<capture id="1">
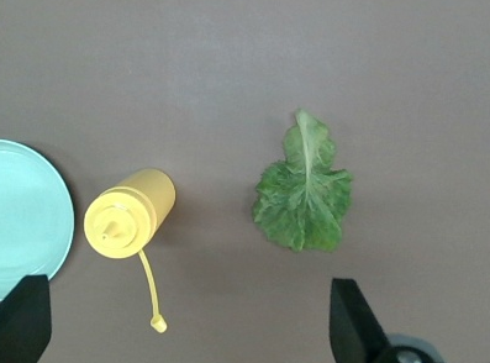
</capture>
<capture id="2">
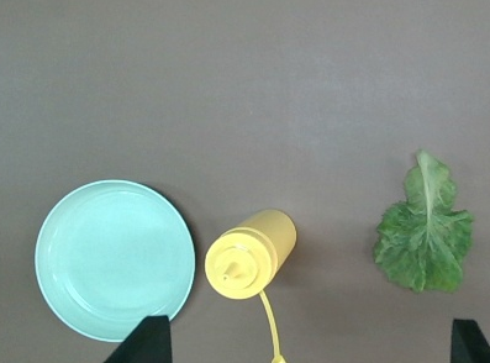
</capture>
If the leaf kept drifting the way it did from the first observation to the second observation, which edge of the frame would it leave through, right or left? Right.
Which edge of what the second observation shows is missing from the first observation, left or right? Left.
